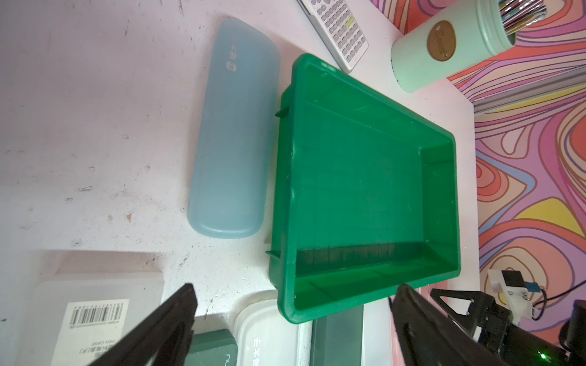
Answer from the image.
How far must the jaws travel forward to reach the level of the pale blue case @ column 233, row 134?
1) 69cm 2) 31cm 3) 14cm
3)
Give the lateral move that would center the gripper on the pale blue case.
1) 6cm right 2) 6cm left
2)
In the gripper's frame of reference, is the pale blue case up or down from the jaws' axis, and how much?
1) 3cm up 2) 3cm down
1)
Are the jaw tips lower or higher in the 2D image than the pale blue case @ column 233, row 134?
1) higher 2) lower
2)
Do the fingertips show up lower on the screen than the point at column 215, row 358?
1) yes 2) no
2)
